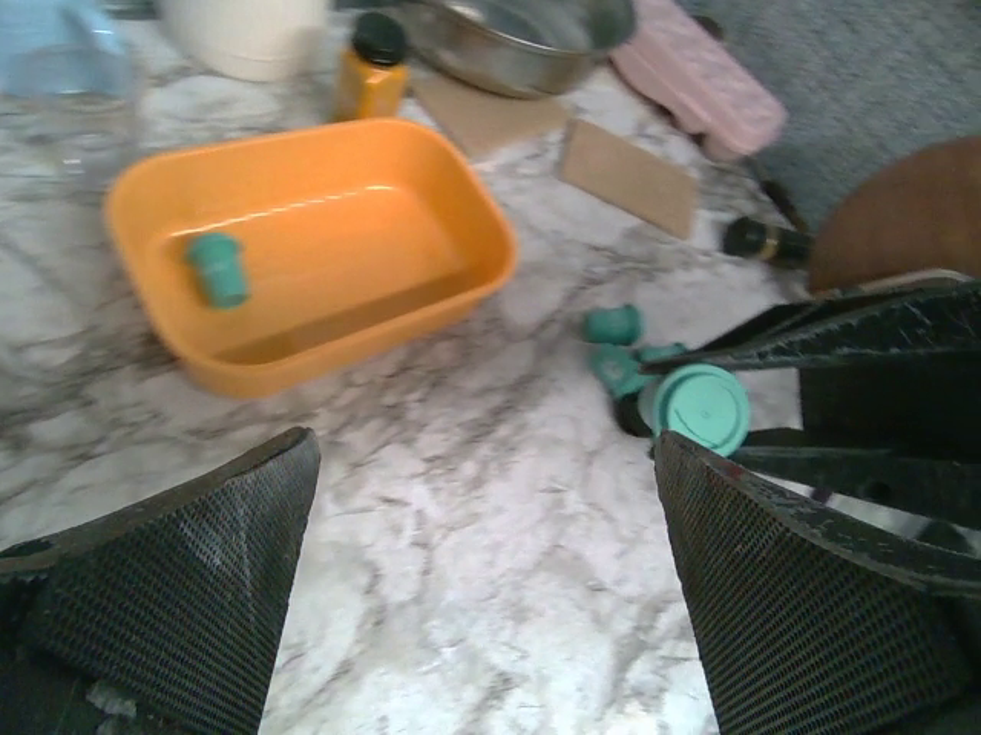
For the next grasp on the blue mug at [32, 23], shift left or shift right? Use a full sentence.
Relative to the end effector, the blue mug at [32, 23] falls on the left.
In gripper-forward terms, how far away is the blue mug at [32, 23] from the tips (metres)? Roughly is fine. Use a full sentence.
For the fingertips to be even with the blue mug at [32, 23], the arm must advance 0.33 m.
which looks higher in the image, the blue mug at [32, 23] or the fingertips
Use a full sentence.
In the image, the blue mug at [32, 23] appears higher than the fingertips.
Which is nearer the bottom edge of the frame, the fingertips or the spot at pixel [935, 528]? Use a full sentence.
The spot at pixel [935, 528] is nearer the bottom of the frame than the fingertips.
